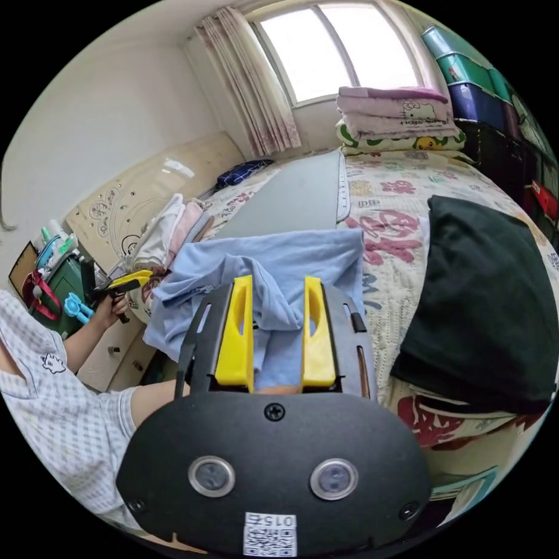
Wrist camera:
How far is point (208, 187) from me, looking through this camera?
1537 millimeters.
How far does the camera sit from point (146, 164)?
1020 millimeters.
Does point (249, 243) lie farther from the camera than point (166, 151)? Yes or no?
No.
